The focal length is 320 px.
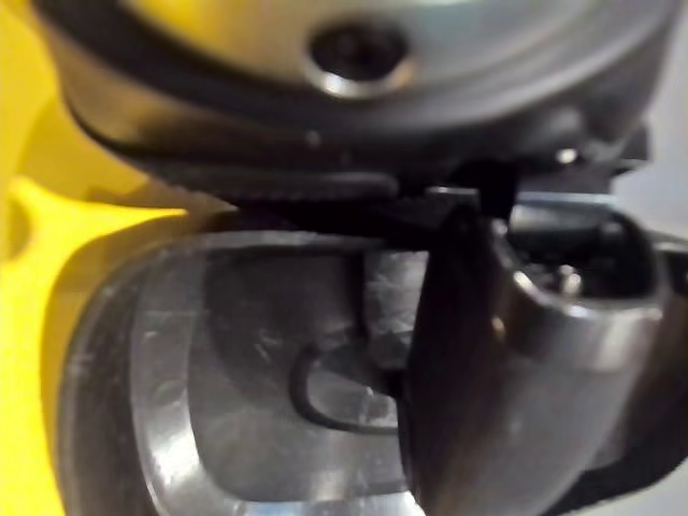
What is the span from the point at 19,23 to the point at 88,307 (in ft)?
0.236

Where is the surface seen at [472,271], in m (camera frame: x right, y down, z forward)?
(0.019, -0.001, 0.054)

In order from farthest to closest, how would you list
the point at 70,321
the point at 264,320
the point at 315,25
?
1. the point at 264,320
2. the point at 70,321
3. the point at 315,25

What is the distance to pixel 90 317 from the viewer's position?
7.6 centimetres

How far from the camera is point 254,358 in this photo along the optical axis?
11.6 cm

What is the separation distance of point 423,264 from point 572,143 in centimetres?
5.2

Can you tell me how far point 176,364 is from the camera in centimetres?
11.1

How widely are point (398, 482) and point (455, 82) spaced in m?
0.147

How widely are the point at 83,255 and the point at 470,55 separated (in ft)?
0.328

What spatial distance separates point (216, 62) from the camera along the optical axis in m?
0.043

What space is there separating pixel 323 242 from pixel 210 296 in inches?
1.92

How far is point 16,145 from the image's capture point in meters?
0.078

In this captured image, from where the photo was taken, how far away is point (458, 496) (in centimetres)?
6.4

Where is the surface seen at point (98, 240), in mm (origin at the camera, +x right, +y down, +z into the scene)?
(-69, -9, 85)

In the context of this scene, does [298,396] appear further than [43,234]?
Yes

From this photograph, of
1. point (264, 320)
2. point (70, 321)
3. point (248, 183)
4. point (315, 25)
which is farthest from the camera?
point (264, 320)

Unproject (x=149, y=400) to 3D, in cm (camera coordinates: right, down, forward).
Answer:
(-7.1, 4.3, 10.9)

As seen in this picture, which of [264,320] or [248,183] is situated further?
[264,320]

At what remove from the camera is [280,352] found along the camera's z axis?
0.378 feet

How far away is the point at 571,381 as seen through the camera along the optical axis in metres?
0.046

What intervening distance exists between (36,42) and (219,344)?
0.096 metres

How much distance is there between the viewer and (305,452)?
0.421ft

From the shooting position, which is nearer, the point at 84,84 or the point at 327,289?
the point at 84,84
